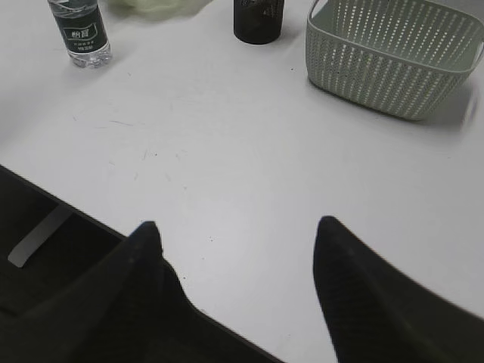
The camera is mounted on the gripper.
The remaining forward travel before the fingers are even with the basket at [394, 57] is 32.3 cm.
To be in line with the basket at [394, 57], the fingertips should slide 17.7 cm to the right.
